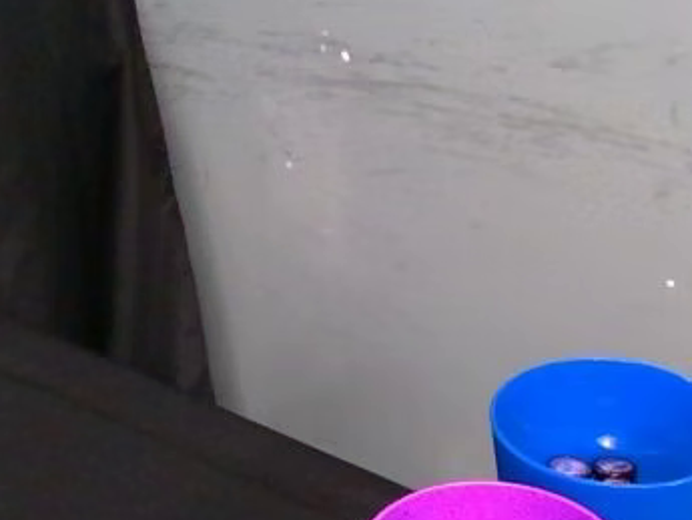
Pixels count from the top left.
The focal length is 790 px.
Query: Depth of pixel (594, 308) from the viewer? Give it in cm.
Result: 64 centimetres.
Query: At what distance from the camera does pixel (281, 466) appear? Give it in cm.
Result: 47 centimetres.
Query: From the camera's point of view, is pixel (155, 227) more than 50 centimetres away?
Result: Yes.
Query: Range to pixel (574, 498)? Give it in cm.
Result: 16 centimetres.
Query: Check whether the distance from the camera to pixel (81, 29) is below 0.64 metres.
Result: No.
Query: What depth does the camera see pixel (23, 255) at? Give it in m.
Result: 0.83 metres.
